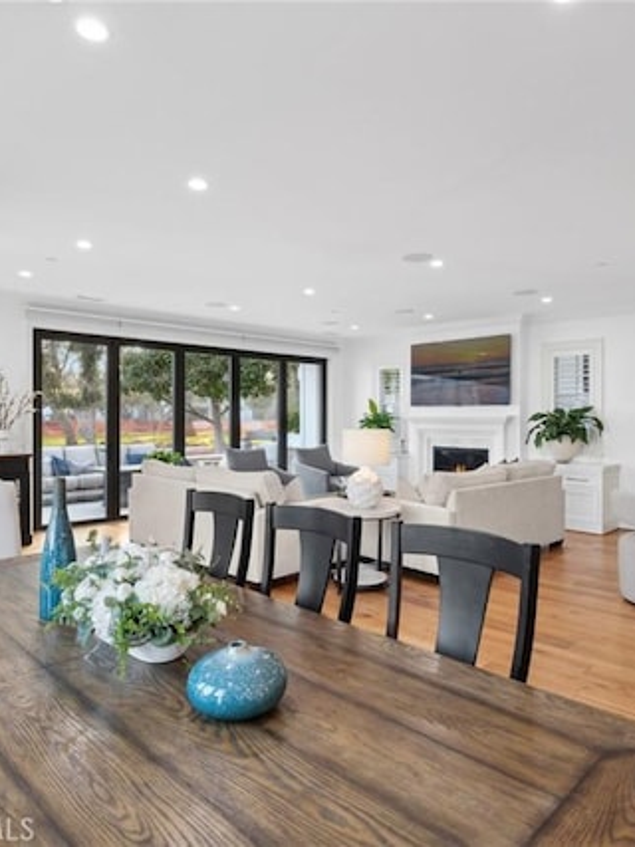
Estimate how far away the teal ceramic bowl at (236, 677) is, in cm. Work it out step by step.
Edge pixels: (185, 681), (287, 681)
True size ≈ 19.5 cm
Apparent size = 287 - 185 = 102 px
Focal length ≈ 610 px
Distance from the camera = focal length * true size / apparent size = 610 * 19.5 / 102 = 116.6 cm
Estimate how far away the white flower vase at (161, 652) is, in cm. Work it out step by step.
Edge pixels: (128, 652), (185, 653)
True size ≈ 13.5 cm
Apparent size = sqrt((185 - 128)^2 + (653 - 652)^2) = 57 px
Distance from the camera = focal length * true size / apparent size = 610 * 13.5 / 57 = 144.5 cm
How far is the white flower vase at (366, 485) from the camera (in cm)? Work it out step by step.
Edge pixels: (364, 467), (364, 509)
True size ≈ 30.2 cm
Apparent size = 509 - 467 = 42 px
Distance from the camera = focal length * true size / apparent size = 610 * 30.2 / 42 = 438.6 cm
